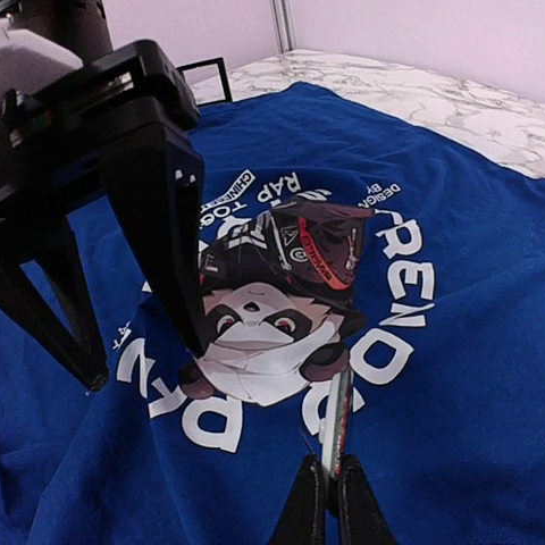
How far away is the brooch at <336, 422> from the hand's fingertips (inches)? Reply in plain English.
The Euclidean distance from the gripper fingertips to the brooch at <336, 422> is 0.8 in.
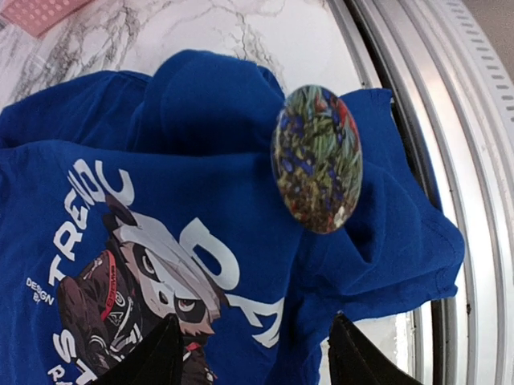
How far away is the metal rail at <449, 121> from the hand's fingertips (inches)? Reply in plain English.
The Euclidean distance from the gripper fingertips to the metal rail at <449, 121> is 7.8 in.
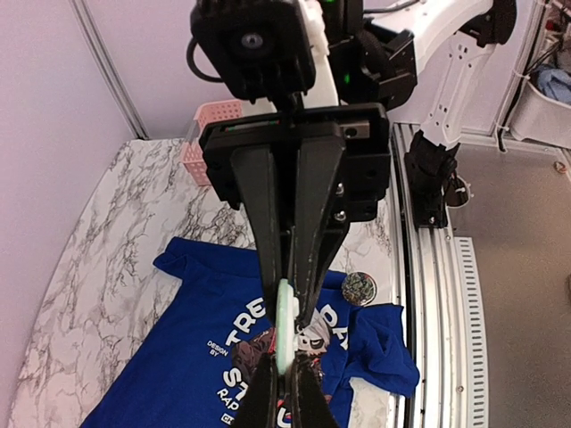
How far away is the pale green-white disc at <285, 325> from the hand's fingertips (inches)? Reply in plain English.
The Euclidean distance from the gripper fingertips to the pale green-white disc at <285, 325> is 0.6 in.
